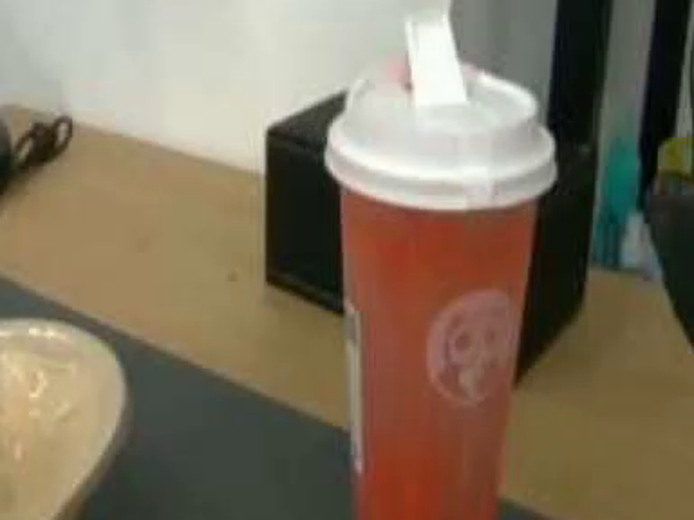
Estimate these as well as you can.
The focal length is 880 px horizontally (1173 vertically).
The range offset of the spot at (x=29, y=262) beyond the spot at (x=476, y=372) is 0.341 meters.
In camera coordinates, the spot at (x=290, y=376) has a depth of 0.584 meters.
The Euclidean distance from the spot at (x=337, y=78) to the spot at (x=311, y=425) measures 0.324 meters.
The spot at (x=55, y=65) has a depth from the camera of 0.965 meters.
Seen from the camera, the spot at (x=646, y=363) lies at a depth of 0.613 meters.
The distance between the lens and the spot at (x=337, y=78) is 0.794 meters.
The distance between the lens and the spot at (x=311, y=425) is 0.536 meters.
